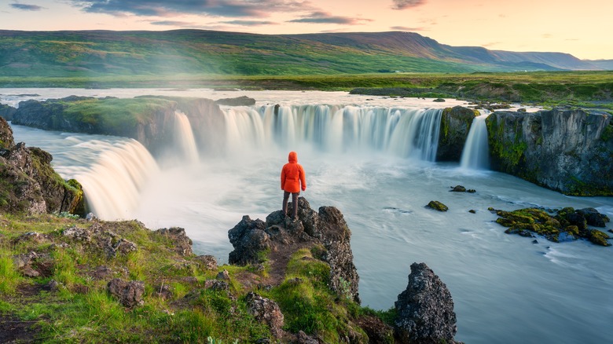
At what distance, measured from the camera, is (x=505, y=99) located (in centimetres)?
6122

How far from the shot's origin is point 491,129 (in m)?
35.5

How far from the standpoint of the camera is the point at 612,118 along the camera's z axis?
96.3ft

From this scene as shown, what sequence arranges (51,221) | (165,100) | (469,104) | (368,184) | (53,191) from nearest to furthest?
(51,221) → (53,191) → (368,184) → (165,100) → (469,104)

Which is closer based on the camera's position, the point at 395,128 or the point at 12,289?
the point at 12,289

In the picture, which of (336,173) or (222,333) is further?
(336,173)

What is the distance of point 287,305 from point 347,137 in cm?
3724

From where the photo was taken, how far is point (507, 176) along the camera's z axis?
111 feet

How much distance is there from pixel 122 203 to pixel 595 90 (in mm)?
64391

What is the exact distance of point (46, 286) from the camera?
7.72m

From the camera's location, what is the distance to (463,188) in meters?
29.7

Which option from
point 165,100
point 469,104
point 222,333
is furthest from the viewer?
point 469,104

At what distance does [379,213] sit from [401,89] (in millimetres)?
57243

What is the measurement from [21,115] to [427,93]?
60.9m

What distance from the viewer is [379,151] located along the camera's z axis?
1702 inches

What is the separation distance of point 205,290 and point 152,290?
1162mm

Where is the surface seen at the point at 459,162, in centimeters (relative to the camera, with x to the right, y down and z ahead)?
(1416, -91, 3809)

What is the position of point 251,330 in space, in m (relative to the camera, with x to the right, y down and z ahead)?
(-0.99, 2.84, 7.38)

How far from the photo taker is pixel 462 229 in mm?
22656

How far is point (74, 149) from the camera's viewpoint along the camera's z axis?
26.5m

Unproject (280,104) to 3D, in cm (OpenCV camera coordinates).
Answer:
(-337, -871, 5266)

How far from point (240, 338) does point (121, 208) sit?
52.5 feet

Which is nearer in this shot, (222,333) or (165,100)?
(222,333)
